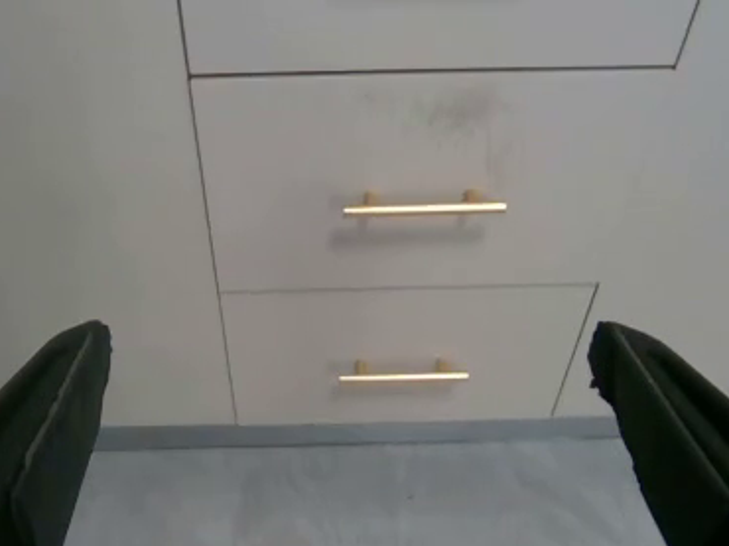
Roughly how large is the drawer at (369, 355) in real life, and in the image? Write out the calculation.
True span: about 36.5 cm
Opposite edges: (230, 359), (571, 351)
Span in the image = sqrt((571 - 230)^2 + (359 - 351)^2) = 341 px
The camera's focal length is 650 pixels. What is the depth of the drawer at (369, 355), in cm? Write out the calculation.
Distance from the camera = focal length * true span / span in the image = 650 * 36.5 / 341 = 69.6 cm
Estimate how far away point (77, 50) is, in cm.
47.1
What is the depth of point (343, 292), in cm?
62.8
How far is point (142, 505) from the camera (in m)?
0.79
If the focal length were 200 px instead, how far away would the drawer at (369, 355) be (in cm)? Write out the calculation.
Distance from the camera = focal length * true span / span in the image = 200 * 36.5 / 341 = 21.4 cm
